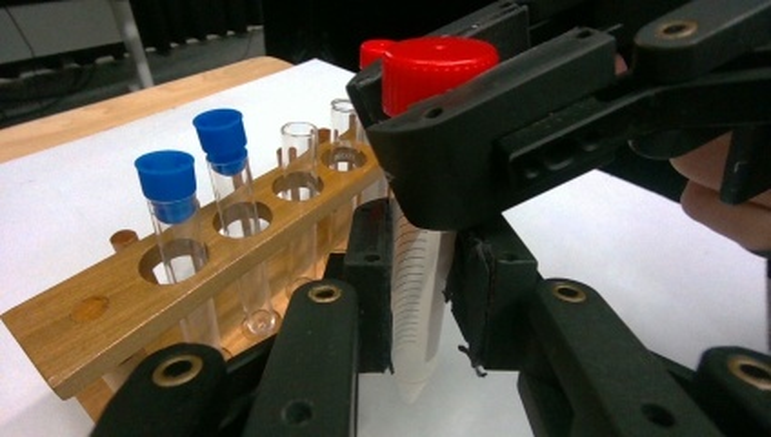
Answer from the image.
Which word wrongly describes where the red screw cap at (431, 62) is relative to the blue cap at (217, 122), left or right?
left
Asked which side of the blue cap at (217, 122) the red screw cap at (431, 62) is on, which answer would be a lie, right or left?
left
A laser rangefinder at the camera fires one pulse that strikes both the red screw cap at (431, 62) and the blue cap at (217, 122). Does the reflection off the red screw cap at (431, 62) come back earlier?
yes
